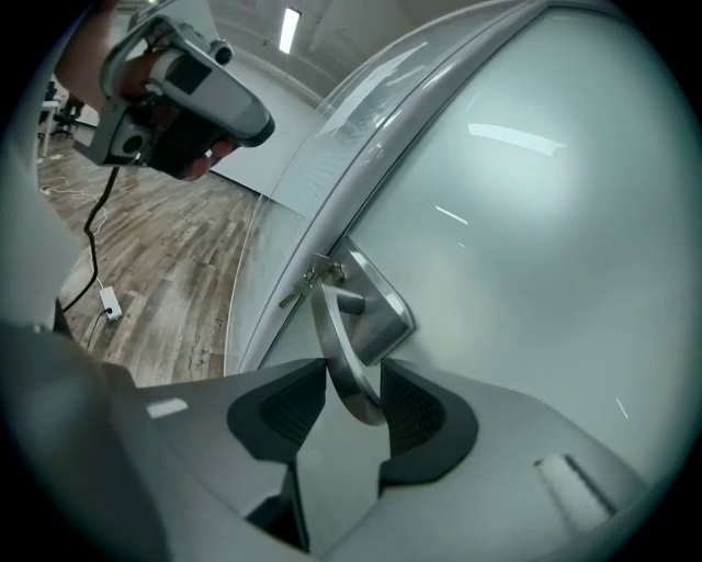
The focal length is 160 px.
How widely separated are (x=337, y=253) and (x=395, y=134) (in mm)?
191

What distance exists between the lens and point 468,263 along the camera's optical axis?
12.2 cm

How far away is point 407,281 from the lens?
16.2 cm

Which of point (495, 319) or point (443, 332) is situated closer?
point (495, 319)

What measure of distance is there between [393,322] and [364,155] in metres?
0.224

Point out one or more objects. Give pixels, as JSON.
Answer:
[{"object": "lever handle", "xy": [331, 334]}]

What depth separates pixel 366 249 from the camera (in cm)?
22.0

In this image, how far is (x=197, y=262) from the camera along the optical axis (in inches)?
47.20

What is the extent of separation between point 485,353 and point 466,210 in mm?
125

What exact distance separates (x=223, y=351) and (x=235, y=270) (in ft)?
2.854

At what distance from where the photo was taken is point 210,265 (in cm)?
127.4

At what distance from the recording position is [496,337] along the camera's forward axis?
0.302 feet

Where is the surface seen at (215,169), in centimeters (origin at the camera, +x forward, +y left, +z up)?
(289.9, 330.7, 261.6)

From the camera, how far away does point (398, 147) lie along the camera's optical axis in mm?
193

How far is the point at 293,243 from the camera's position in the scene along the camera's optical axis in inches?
11.09

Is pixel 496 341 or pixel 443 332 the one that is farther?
pixel 443 332

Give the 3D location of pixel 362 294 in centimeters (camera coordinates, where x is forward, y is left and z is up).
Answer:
(15.6, -1.0, -1.6)
